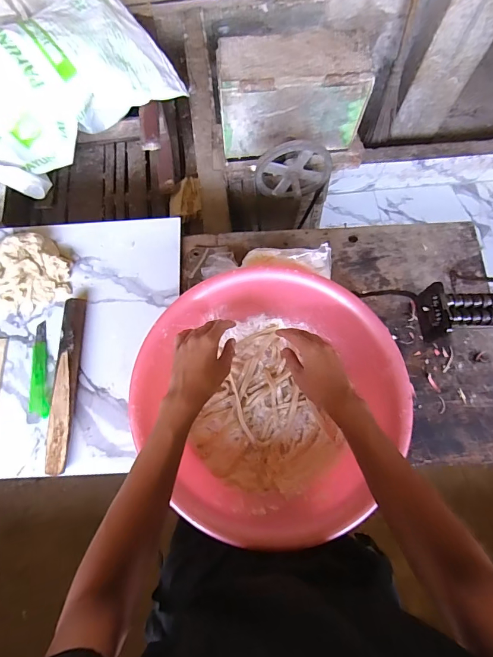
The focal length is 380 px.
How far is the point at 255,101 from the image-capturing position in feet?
2.94

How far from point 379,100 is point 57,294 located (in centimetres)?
167.9

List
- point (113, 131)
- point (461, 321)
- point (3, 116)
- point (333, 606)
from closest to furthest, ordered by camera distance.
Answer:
point (333, 606), point (461, 321), point (3, 116), point (113, 131)

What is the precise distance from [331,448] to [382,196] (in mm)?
1502

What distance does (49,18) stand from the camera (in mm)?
1062

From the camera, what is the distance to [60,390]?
2.133 ft

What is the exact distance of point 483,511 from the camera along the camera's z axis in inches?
54.53

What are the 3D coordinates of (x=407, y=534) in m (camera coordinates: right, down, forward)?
(0.178, 0.227, 0.415)

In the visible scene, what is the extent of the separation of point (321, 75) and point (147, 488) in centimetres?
90.2

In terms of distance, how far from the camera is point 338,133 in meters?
1.01

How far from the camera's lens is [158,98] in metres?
1.10

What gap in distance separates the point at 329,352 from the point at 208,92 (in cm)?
105.5

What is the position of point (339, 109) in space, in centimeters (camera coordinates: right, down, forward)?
(23.2, -54.6, 93.9)

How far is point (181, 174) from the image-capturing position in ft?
4.37

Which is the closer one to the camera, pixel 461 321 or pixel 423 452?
pixel 461 321

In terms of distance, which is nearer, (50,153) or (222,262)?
(222,262)

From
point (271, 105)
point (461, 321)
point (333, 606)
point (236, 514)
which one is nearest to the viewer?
point (333, 606)

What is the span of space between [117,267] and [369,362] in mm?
514

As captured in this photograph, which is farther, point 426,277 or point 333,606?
point 426,277

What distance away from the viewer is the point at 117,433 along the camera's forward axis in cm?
65.9

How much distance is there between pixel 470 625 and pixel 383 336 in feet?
1.19

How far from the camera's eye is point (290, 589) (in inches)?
15.65

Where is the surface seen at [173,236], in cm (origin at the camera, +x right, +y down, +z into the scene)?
(-15.1, -18.9, 77.4)
